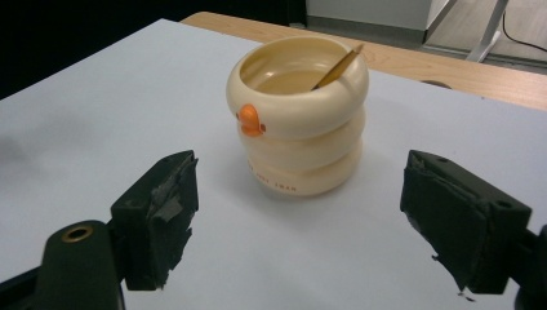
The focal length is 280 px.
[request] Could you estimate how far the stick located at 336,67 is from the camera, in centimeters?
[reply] 19 centimeters
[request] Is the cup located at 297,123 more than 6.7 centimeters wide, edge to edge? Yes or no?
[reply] yes
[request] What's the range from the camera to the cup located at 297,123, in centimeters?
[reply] 17 centimeters
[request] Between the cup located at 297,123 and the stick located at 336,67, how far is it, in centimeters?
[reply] 5 centimeters
